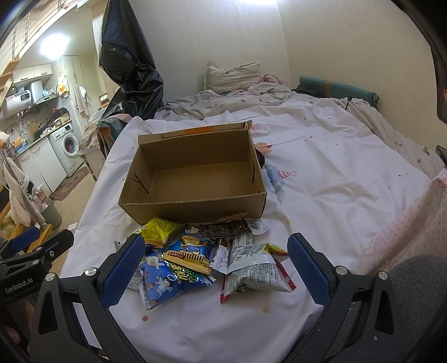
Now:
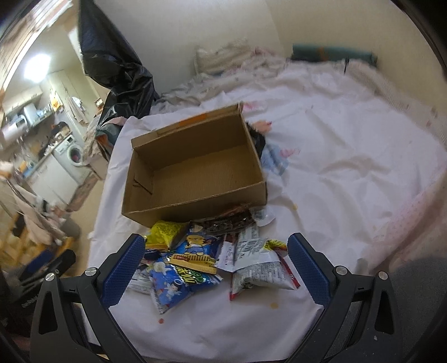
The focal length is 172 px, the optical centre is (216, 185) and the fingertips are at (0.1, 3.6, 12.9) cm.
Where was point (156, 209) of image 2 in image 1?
[156, 205]
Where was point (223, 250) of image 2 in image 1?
[218, 252]
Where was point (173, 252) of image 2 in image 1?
[167, 249]
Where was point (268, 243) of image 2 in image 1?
[267, 246]
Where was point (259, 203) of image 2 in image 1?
[255, 214]
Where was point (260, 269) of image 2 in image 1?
[258, 269]
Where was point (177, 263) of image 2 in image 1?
[171, 259]
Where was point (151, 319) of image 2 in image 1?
[134, 316]
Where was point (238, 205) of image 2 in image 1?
[236, 213]
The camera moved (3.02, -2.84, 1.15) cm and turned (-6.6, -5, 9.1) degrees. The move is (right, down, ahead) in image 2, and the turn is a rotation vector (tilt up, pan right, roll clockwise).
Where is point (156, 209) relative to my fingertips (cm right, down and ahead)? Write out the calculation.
Same point in image 1: (156, 205)
Lens distortion: small
With the camera's turn undone = (156, 205) rotated by (6.6, 5, -9.1) degrees = (175, 193)
Parallax in x = 175 - 156 = 19 px
Pixels from centre = 175 - 216 = -41 px
Depth = (focal length × move right - pixels from centre × move ahead) / parallax = (172 × 3.02 - (-41) × 1.15) / 19 = (519.44 - (-47.15)) / 19 = 566.59 / 19 = 29.8 cm
Right of the camera ≈ -11.0 cm
Down from the camera ≈ 4.4 cm
Offset = (right, down, depth) - fingertips = (-11.0, 4.4, 29.8) - (0.1, 3.6, 12.9) = (-11.1, 0.8, 16.9) cm
Would closing now pinch that exact spot? no
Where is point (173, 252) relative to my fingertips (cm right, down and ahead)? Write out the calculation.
Same point in image 1: (167, 249)
Lens distortion: small
With the camera's turn undone = (167, 249) rotated by (6.6, 5, -9.1) degrees = (193, 232)
Parallax in x = 193 - 173 = 20 px
Pixels from centre = 193 - 216 = -23 px
Depth = (focal length × move right - pixels from centre × move ahead) / parallax = (172 × 3.02 - (-23) × 1.15) / 20 = (519.44 - (-26.45)) / 20 = 545.89 / 20 = 27.3 cm
Right of the camera ≈ -7.4 cm
Down from the camera ≈ 11.4 cm
Offset = (right, down, depth) - fingertips = (-7.4, 11.4, 27.3) - (0.1, 3.6, 12.9) = (-7.5, 7.8, 14.4) cm
Would closing now pinch that exact spot? no
